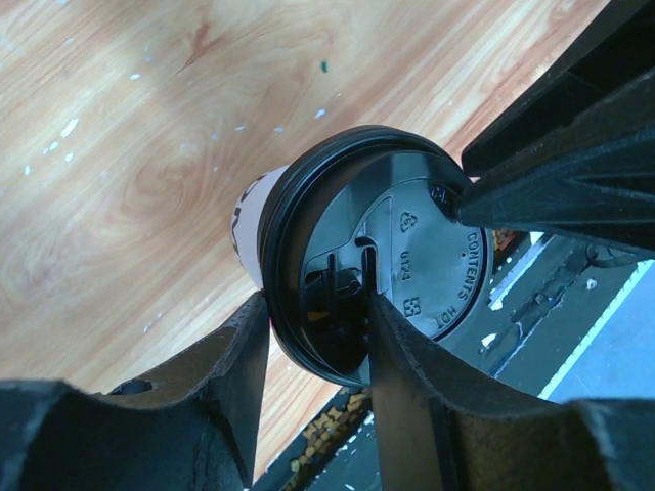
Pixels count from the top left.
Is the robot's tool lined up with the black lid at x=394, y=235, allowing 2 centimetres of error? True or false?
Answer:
False.
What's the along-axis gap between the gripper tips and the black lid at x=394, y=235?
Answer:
Close to 1.2 centimetres.
